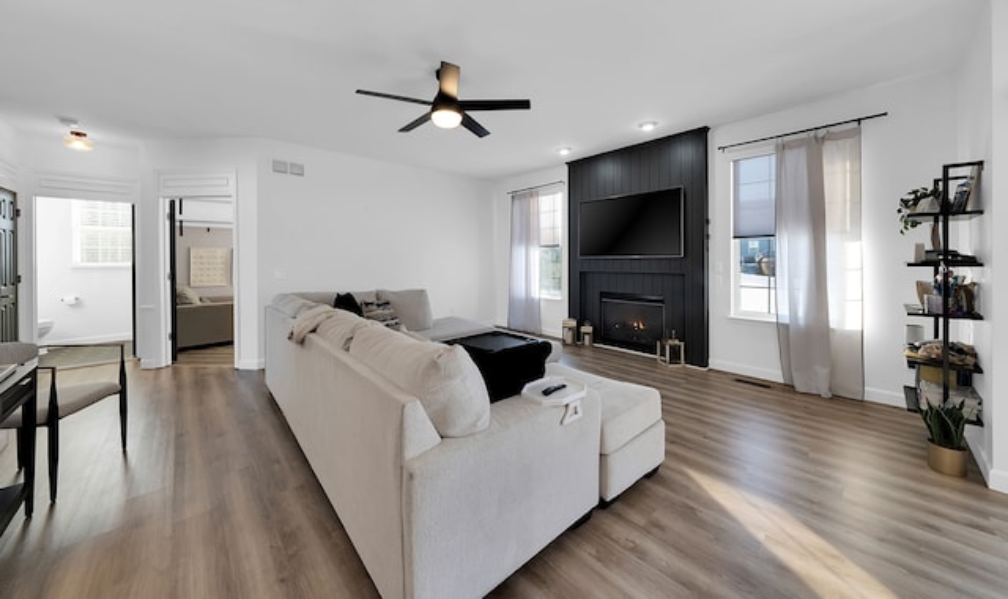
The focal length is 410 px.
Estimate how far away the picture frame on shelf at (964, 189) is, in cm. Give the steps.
Edge pixels: (970, 166), (967, 211)
Actual size ≈ 26.9 cm
Apparent size = √((970 - 967)² + (211 - 166)²) = 45 px
Distance = focal length × actual size / apparent size = 410 × 26.9 / 45 = 245.1 cm
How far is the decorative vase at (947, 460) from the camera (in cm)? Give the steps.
Edge pixels: (926, 456), (967, 465)
Actual size ≈ 23.7 cm
Apparent size = √((967 - 926)² + (465 - 456)²) = 42 px
Distance = focal length × actual size / apparent size = 410 × 23.7 / 42 = 231.4 cm
